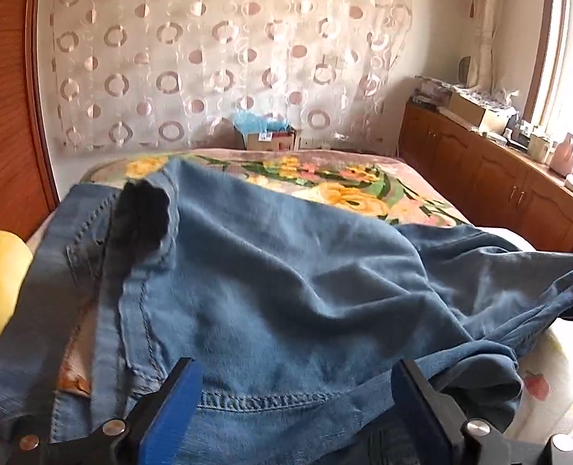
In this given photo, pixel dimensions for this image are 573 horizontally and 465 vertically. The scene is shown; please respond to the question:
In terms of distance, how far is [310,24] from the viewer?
1694 millimetres

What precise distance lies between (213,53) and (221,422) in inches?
77.94

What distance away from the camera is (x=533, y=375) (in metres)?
0.229

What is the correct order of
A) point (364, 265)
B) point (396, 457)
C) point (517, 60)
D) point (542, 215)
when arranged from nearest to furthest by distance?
point (396, 457), point (364, 265), point (542, 215), point (517, 60)

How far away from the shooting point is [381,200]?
116.4 centimetres

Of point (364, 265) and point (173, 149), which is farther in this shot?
point (173, 149)

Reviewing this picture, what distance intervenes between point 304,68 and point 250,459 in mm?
2081

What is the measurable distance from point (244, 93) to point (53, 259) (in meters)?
1.864

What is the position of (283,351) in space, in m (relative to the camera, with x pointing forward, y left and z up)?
(0.184, 0.002, -0.071)

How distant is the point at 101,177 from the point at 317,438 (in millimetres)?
1237

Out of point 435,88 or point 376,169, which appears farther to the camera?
point 435,88

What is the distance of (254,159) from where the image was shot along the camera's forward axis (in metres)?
1.335

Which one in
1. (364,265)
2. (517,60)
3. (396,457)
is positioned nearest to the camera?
(396,457)

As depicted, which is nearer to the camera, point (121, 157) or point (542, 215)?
point (542, 215)

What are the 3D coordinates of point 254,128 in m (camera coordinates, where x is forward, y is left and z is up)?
(1.873, 0.192, 0.636)

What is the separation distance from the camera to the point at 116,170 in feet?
3.739

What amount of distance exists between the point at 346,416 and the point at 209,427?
7.1 cm

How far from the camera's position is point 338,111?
2017 mm

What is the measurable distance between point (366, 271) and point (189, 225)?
0.131 meters

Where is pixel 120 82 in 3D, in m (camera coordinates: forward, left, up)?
(1.604, 0.986, 0.948)

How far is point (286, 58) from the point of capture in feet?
5.905

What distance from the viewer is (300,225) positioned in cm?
26.4

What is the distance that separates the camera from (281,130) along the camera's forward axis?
73.38 inches
